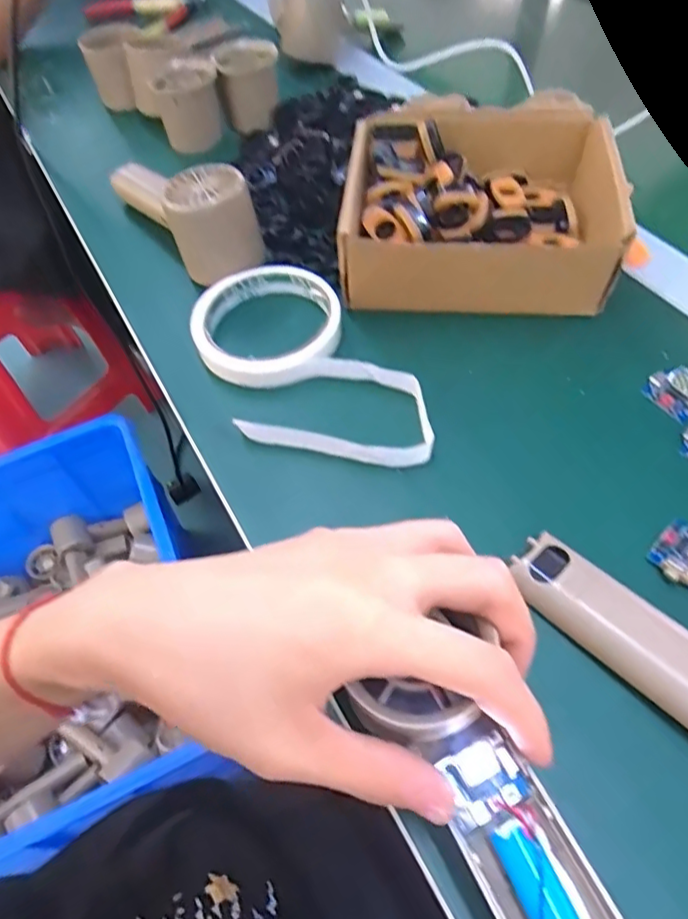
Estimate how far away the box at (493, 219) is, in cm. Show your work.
Opposite edges: (338, 217), (634, 217)
Actual size: about 20.0 cm
Size in pixels = 634 - 338 = 296 px
Focal length: about 570 px
Depth = focal length * actual size / size in pixels = 570 * 20.0 / 296 = 38.5 cm
